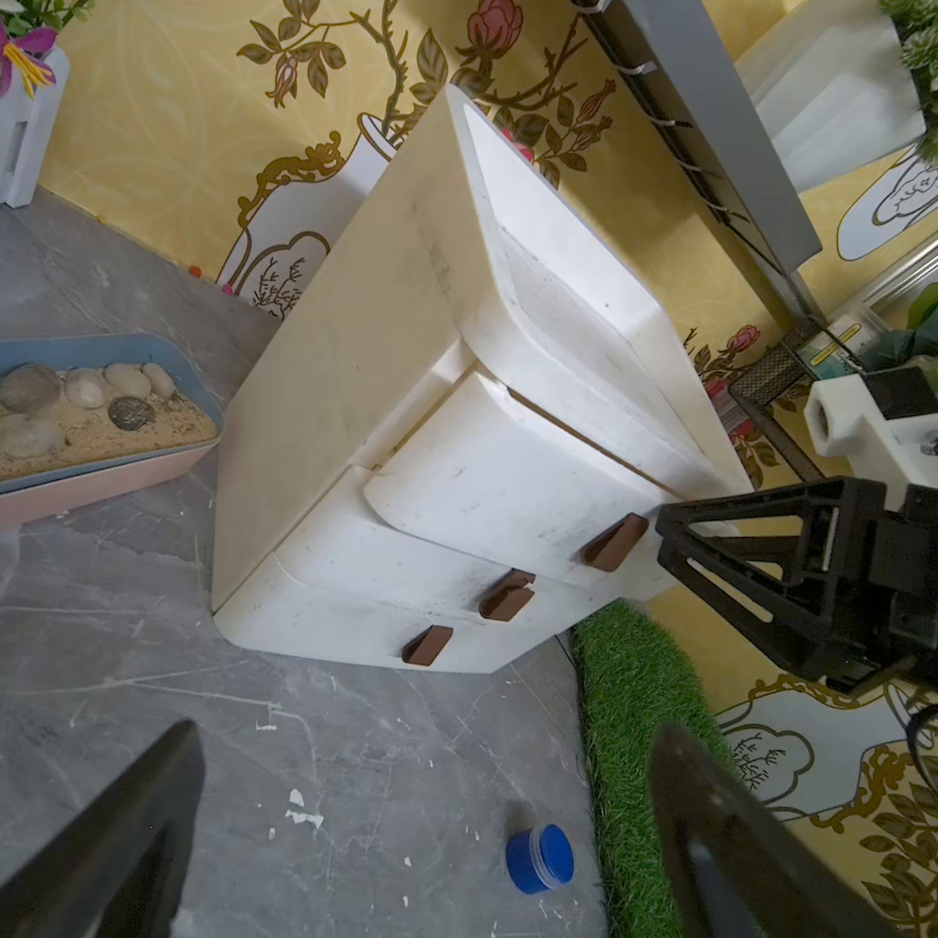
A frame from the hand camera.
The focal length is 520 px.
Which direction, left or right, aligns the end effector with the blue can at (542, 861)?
right
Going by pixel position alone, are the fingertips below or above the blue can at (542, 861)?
above
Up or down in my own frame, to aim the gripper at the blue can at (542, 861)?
down
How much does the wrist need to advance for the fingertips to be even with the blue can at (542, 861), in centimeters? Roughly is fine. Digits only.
13
